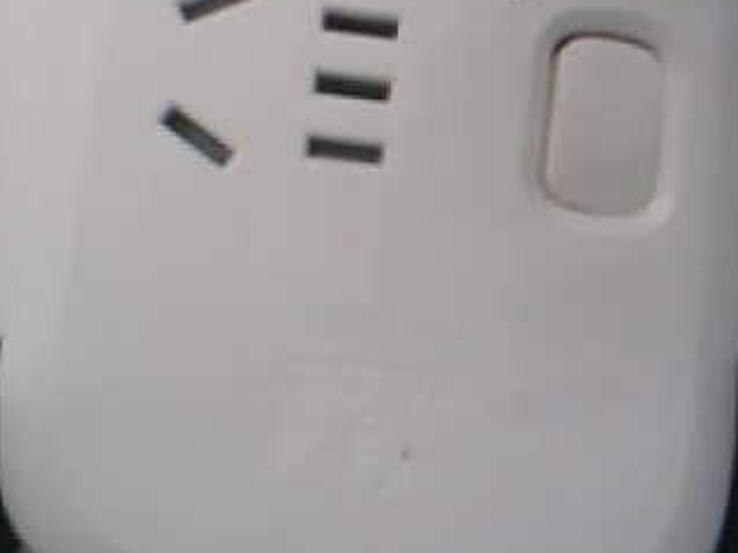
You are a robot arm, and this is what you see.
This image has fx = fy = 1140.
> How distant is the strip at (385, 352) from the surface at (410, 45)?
29 millimeters
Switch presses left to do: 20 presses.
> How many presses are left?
20 presses.
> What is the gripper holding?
No gripper is visible, and nothing is seen being held.
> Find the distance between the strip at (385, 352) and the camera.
106 millimeters
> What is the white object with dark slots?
It looks like a power strip or electrical outlet.
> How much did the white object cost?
Can't tell from the photo.
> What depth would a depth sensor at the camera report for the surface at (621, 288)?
109 millimeters
